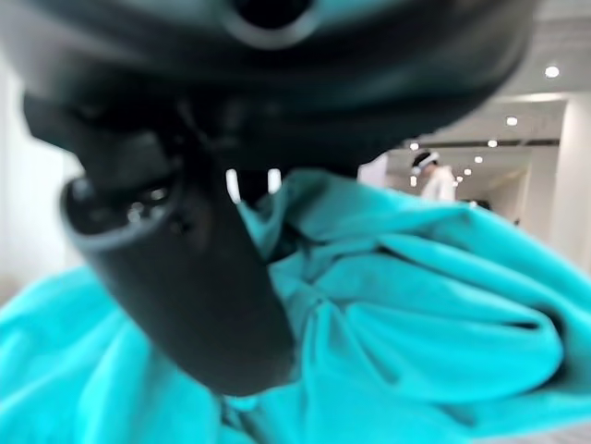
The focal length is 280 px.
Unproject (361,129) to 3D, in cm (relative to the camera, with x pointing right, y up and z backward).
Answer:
(1.7, 2.6, -7.1)

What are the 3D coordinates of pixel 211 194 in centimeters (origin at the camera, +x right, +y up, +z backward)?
(-2.1, 0.9, -6.9)

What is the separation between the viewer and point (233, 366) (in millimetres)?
87

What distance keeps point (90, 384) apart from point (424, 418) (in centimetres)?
11.4

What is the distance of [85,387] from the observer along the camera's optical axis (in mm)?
91

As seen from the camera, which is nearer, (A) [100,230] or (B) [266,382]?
(A) [100,230]

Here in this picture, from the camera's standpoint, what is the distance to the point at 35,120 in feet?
0.208

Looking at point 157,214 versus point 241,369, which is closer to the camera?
point 157,214

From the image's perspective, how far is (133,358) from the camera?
3.59 inches

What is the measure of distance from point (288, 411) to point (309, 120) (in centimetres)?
10.4

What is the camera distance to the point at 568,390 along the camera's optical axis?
3.54 inches

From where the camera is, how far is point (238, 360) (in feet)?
0.283

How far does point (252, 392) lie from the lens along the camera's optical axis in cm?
9.6

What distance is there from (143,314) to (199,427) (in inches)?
2.13

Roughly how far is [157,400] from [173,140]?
0.085 metres

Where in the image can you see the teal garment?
(406, 324)

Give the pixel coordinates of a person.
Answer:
(433, 178)

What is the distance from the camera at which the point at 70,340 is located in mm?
97
